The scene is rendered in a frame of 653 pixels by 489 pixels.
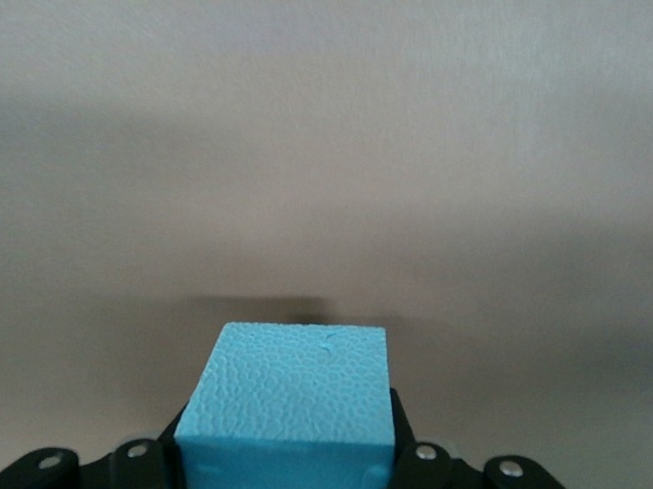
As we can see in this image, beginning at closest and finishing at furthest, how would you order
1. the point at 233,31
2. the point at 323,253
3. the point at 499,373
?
the point at 233,31 < the point at 323,253 < the point at 499,373

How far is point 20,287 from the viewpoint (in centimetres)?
19.1

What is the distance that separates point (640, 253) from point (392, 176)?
0.390ft

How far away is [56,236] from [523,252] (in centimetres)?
19.8

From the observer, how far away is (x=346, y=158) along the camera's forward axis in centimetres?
18.2

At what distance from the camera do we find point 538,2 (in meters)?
0.169

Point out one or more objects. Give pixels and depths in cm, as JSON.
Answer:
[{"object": "light blue block", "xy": [288, 405], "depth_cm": 12.5}]

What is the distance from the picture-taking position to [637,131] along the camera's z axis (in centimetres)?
18.5

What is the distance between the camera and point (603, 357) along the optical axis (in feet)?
0.709

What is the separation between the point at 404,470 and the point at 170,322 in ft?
0.423

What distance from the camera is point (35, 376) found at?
204 mm

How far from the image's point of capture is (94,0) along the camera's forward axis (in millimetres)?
162

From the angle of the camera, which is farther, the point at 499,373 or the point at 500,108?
the point at 499,373

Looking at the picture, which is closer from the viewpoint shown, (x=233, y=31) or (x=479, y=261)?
(x=233, y=31)

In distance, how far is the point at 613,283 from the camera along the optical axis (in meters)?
0.205

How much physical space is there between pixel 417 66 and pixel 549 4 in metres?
0.053

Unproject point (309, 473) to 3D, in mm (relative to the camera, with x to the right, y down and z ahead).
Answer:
(-4, 60, 117)

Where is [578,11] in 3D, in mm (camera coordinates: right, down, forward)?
(95, -88, 171)
